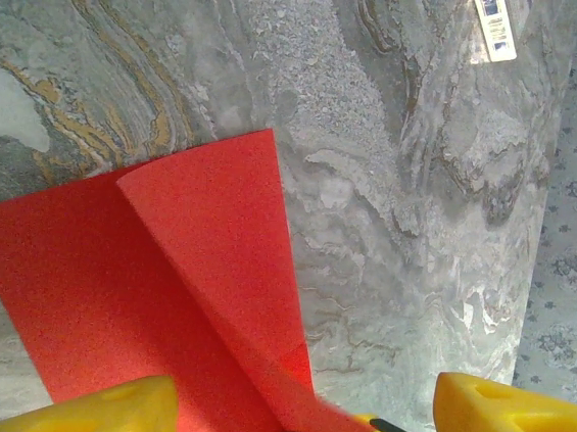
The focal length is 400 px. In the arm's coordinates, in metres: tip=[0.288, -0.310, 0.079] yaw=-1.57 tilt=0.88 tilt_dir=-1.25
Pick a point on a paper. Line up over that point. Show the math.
Paper: at (202, 256)
Spot straight below the gripper: (163, 327)
Gap right in the image: about 0.017 m
Gap up in the image: about 0.021 m
Image right, in the arm's axes = (cos(yaw), sin(yaw)) = (cos(-1.57), sin(-1.57)) = (0.001, -1.000)
Image up, in the arm's axes = (-sin(yaw), cos(yaw)) = (1.000, 0.001)
Move = gap right * image right + gap up * image up = 0.017 * (0.001, -1.000) + 0.021 * (1.000, 0.001) = (0.021, -0.017) m
Target = tip + move = (0.288, -0.310) + (0.021, -0.017) = (0.309, -0.327) m
Distance to move = sqrt(0.021^2 + (-0.017)^2) = 0.027 m
Lined up before moving (within 0.02 m)? 0.027 >= 0.02, so no
